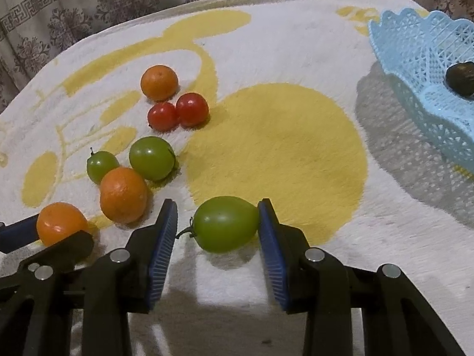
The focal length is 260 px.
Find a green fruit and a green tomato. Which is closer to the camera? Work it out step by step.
Green fruit: pixel (150, 155), depth ≈ 18.2 cm
Green tomato: pixel (226, 222), depth ≈ 10.9 cm
Comparison: 10.9 < 18.2
Closer to the camera: green tomato
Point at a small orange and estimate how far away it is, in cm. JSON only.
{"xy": [124, 193], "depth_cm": 15.8}
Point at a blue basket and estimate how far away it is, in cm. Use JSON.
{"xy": [413, 48], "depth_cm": 18.2}
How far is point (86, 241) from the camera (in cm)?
14.4
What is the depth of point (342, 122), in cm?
18.4
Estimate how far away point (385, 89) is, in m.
0.191
